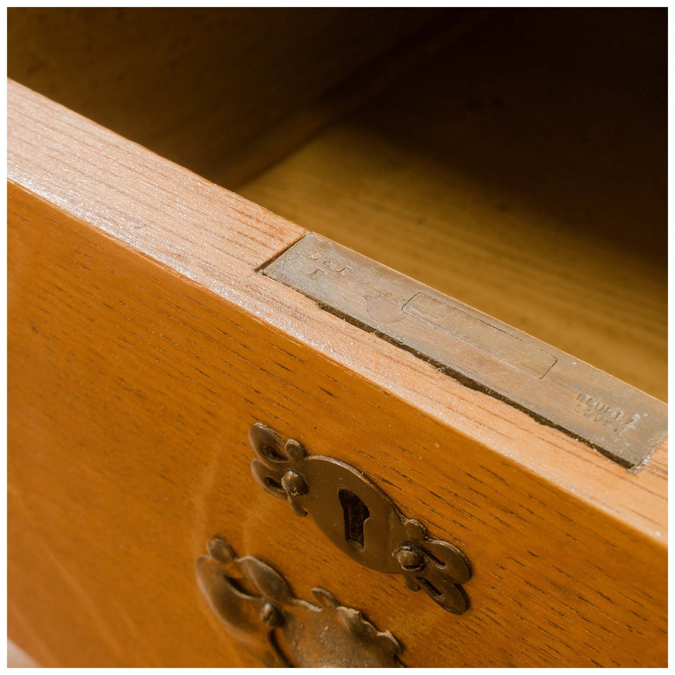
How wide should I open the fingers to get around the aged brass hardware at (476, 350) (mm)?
About 10 mm.

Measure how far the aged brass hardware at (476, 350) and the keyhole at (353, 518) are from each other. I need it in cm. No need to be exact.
Around 4 cm, point to point.

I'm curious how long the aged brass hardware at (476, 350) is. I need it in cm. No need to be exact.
It's about 7 cm long.

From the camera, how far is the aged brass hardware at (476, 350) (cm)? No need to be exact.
Somewhere near 16 cm.

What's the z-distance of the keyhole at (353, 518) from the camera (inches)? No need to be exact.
I'd say 7 in.

